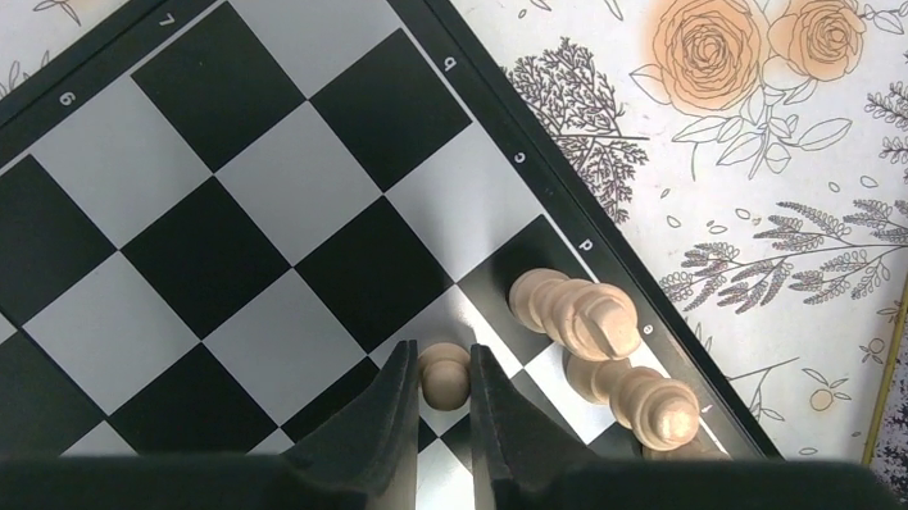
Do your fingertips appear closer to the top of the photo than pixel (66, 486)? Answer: Yes
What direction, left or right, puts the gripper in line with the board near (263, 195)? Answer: Left
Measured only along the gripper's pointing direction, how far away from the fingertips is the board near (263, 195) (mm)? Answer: About 31 millimeters
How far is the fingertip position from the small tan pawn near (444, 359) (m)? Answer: About 0.012 meters
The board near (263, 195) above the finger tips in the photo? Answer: Yes
